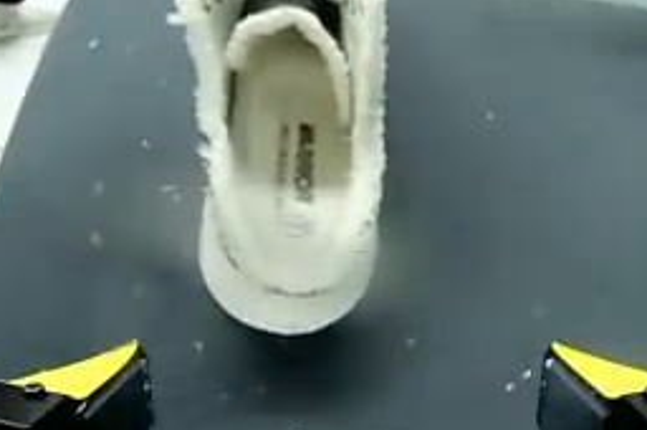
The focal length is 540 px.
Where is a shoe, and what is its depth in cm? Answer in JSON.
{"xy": [286, 137], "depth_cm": 26.6}
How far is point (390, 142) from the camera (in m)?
0.305
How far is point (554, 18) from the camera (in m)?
0.433
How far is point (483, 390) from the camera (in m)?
0.217
